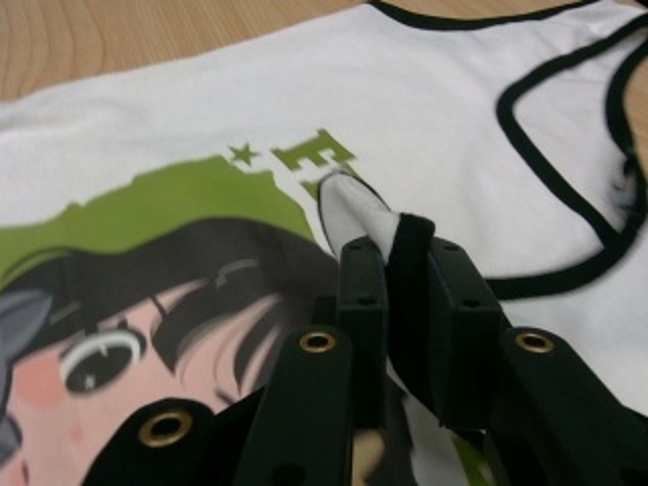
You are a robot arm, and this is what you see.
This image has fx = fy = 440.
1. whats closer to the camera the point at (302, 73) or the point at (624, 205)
The point at (624, 205) is closest.
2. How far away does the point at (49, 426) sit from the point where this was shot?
5.0 inches or so.
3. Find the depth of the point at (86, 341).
5.5 inches.
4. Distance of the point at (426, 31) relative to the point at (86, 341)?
My estimate is 9.0 inches.
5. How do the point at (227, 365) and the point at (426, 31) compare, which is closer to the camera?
The point at (227, 365) is the nearer one.
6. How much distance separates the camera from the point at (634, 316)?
Looks like 5.7 inches.
